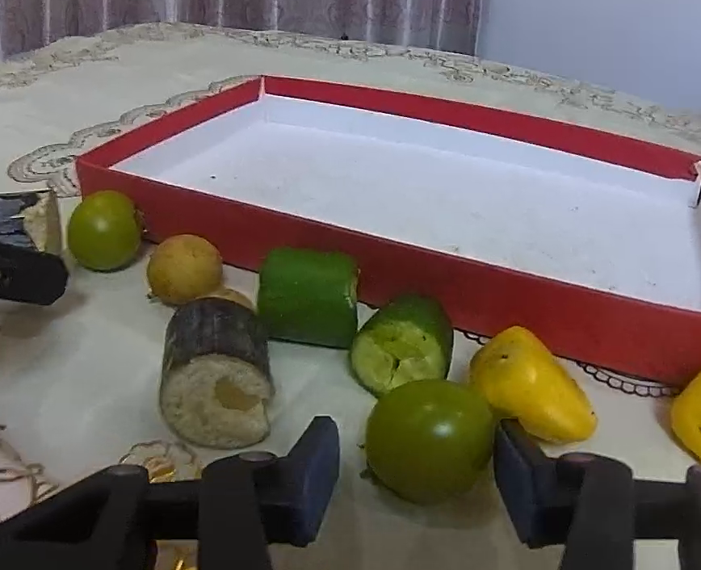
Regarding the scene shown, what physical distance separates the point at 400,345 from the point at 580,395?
57mm

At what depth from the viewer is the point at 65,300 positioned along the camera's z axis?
23.3 cm

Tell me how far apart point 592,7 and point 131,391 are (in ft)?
4.048

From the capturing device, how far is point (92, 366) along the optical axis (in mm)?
200

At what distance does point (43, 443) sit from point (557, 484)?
0.151 meters

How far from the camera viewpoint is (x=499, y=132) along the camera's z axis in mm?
363

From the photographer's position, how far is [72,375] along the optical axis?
19.4 centimetres

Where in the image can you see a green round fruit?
[430,438]

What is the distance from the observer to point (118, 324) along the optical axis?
0.723 feet

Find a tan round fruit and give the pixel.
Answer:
(185, 269)

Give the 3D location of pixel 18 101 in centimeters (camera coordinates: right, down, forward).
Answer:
(-31.8, -17.0, 48.8)

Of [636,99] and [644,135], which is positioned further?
[636,99]

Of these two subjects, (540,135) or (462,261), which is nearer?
(462,261)

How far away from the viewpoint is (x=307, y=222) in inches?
8.82

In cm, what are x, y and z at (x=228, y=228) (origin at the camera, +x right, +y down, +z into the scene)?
(-5.0, -2.3, 24.4)

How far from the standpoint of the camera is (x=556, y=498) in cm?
8.8

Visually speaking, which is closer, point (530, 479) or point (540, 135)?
point (530, 479)

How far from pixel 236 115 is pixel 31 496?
12.16 inches

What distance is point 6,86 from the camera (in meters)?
0.537
